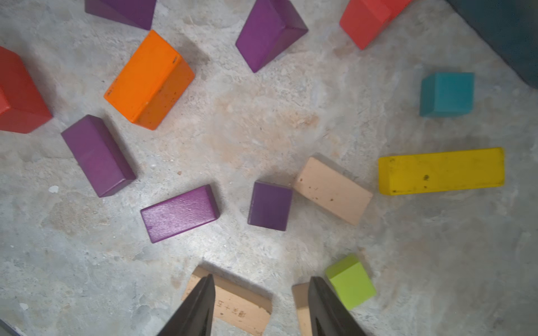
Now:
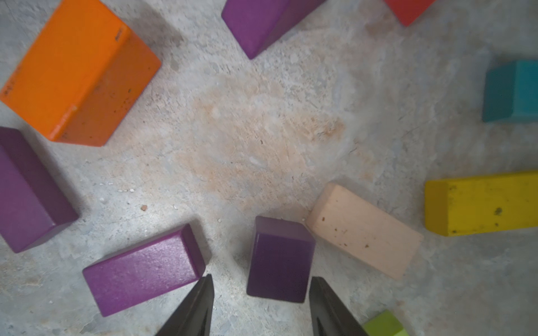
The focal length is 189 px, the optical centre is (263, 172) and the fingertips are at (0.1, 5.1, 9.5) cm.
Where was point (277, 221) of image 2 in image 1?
[270, 183]
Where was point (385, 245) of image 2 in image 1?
[344, 200]
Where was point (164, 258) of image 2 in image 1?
[193, 205]
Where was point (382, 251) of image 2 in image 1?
[342, 204]
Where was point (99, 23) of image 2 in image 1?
[164, 53]
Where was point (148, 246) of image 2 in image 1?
[183, 197]
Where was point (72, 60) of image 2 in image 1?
[147, 74]
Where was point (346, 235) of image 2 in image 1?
[317, 192]
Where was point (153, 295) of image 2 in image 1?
[185, 230]
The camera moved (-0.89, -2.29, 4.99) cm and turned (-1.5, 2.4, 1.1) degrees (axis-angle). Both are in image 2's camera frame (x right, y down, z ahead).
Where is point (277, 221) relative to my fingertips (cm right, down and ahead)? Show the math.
In image 1: (270, 183)
Lens distortion: small
With the camera's turn undone = (270, 183) rotated by (1.5, -2.4, -1.1) degrees = (262, 178)
Shift in y = 178 - 221 = -43 px
Pixels from centre = 178 - 172 = 6 px
Depth = (focal length · move down - pixels from centre · move ahead) / shift = (189 · (-2.29) - 6 · 4.99) / (-43) = (-432.81 - 29.94) / (-43) = -462.75 / (-43) = 10.8 cm
Right of the camera ≈ 0.8 cm
Down from the camera ≈ 2.6 cm
From the fingertips = (right, down, depth) - fingertips = (0.8, 2.6, 10.8) - (0.1, 5.1, 9.5) = (0.7, -2.5, 1.3) cm
Is that point where the fingertips would close? no
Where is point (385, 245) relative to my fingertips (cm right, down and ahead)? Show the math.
In image 1: (344, 200)
Lens distortion: small
With the camera's turn undone = (344, 200) rotated by (1.5, -2.4, -1.1) degrees = (335, 193)
Shift in y = 193 - 245 = -52 px
Pixels from centre = 193 - 172 = 21 px
Depth = (focal length · move down - pixels from centre · move ahead) / shift = (189 · (-2.29) - 21 · 4.99) / (-52) = (-432.81 - 104.79) / (-52) = -537.6 / (-52) = 10.3 cm
Right of the camera ≈ 6.7 cm
Down from the camera ≈ 3.7 cm
From the fingertips = (right, down, depth) - fingertips = (6.7, 3.7, 10.3) - (0.1, 5.1, 9.5) = (6.6, -1.4, 0.8) cm
Is that point where the fingertips would close? no
